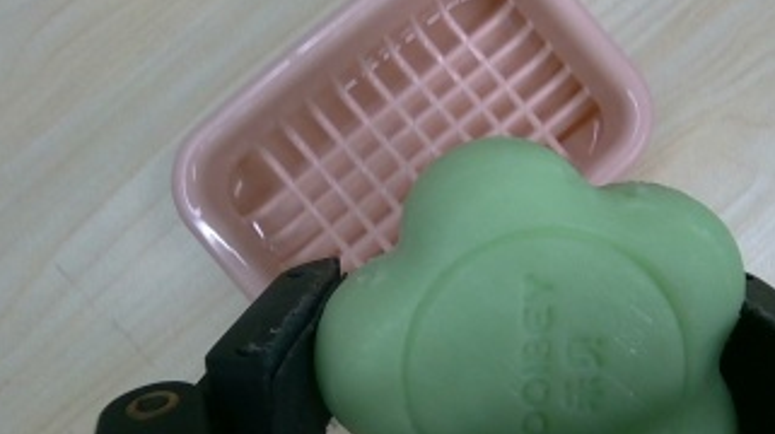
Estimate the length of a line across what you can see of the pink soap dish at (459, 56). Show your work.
Actual size ~ 12.3 cm
Opposite edges: (175, 185), (608, 41)
Apparent size = sqrt((608 - 175)**2 + (185 - 41)**2) = 456 px
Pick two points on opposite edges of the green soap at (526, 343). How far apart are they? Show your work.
Actual size ~ 5.9 cm
Opposite edges: (317, 343), (723, 343)
Apparent size = 723 - 317 = 406 px
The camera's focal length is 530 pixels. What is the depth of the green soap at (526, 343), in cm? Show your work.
Depth = focal length * actual size / apparent size = 530 * 5.9 / 406 = 7.7 cm
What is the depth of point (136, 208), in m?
0.170
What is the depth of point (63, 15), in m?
0.169
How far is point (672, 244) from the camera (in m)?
0.071
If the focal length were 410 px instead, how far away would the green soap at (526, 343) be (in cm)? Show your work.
Depth = focal length * actual size / apparent size = 410 * 5.9 / 406 = 6.0 cm
